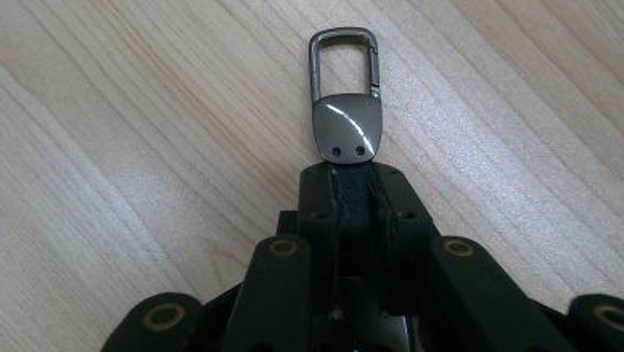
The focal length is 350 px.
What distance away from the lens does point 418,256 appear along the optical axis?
74mm

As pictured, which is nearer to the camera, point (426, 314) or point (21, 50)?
point (426, 314)

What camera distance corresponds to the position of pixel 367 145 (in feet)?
0.28

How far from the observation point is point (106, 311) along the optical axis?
0.12 m

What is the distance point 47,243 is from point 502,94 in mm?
156

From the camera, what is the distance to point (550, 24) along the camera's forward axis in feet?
0.35

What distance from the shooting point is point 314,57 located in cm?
10.7

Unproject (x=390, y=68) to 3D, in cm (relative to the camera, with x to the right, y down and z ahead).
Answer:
(2.5, -3.5, 11.1)

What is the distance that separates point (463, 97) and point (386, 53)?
0.093ft

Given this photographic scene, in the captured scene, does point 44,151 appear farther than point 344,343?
Yes

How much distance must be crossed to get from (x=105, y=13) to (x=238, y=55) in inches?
1.86

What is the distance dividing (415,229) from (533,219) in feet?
0.20

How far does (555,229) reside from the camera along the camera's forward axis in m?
0.11

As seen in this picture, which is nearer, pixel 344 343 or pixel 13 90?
pixel 344 343

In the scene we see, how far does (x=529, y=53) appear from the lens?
0.11 meters

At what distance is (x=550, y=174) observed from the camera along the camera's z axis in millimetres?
109

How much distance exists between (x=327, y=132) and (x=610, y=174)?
0.09m

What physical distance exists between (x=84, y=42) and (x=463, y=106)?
0.414 ft

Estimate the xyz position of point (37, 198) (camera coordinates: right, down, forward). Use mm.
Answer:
(-91, 7, 117)

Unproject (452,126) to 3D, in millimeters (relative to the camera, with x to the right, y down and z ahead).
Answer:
(45, -16, 110)

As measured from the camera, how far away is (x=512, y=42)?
10.9cm
